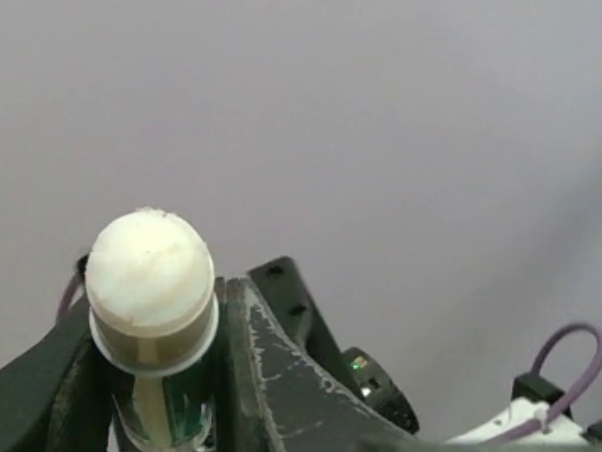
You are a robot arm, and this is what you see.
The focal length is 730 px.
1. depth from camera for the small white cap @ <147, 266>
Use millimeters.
101 millimeters
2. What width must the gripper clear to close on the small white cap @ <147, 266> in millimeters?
18 millimeters
